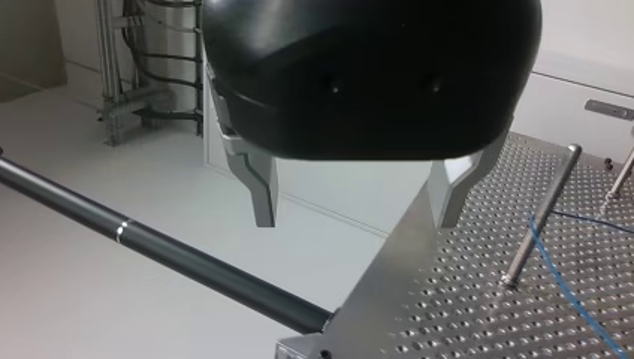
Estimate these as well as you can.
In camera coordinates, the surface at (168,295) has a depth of 132 centimetres.
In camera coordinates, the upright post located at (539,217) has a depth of 43 centimetres.
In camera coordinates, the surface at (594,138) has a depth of 122 centimetres.
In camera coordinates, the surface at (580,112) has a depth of 121 centimetres.
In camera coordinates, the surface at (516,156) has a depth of 77 centimetres.
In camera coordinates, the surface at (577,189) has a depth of 69 centimetres.
